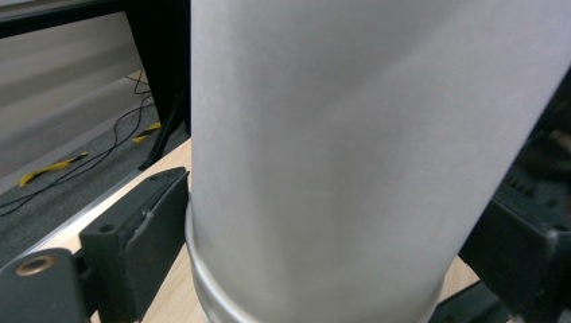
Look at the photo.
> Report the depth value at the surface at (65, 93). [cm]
139.0
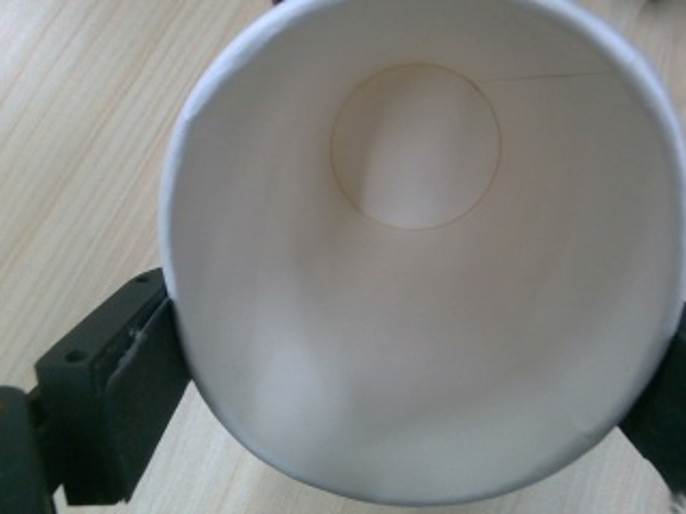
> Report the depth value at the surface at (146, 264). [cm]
20.9
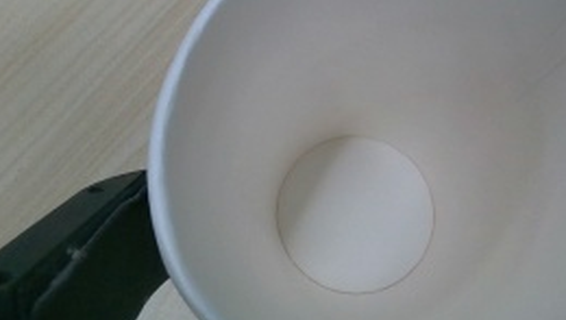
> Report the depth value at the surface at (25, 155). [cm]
19.4
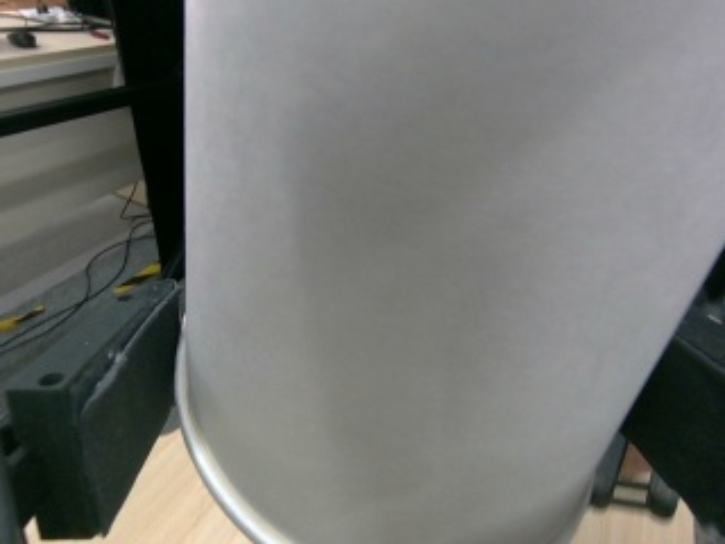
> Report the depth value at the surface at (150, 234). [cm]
210.3
